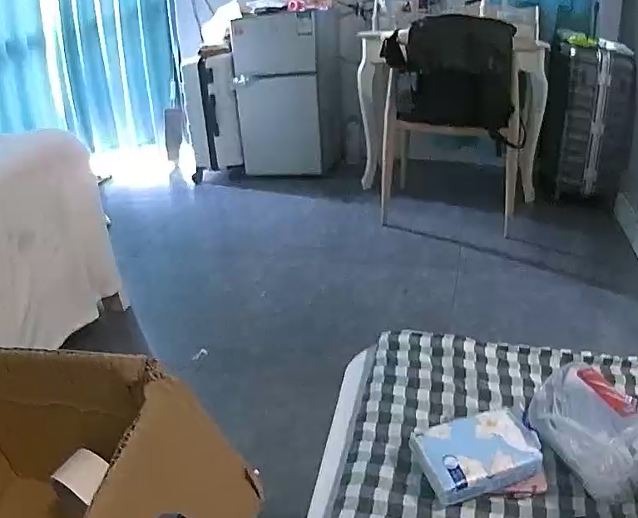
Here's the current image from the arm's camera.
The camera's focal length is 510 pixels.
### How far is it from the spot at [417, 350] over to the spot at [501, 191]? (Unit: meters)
~1.93 meters

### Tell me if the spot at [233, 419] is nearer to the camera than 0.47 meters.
no

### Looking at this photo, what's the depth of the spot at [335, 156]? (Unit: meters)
~2.54 meters

